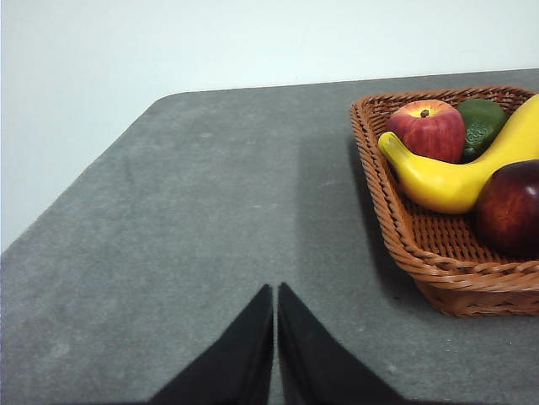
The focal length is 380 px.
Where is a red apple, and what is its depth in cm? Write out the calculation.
Pixel: (431, 128)
Edges: (390, 118), (465, 136)
Span in the image = √((465 - 390)² + (136 - 118)²) = 77 px
True span ≈ 6.5 cm
Distance = focal length × true span / span in the image = 380 × 6.5 / 77 = 32.1 cm
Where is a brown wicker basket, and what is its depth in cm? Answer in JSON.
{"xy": [466, 280], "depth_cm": 19.6}
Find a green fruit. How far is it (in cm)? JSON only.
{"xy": [483, 116], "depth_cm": 36.5}
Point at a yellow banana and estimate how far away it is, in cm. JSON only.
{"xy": [444, 187], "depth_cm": 29.2}
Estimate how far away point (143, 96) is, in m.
0.73
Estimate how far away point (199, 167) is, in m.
0.46
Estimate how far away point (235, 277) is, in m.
0.29
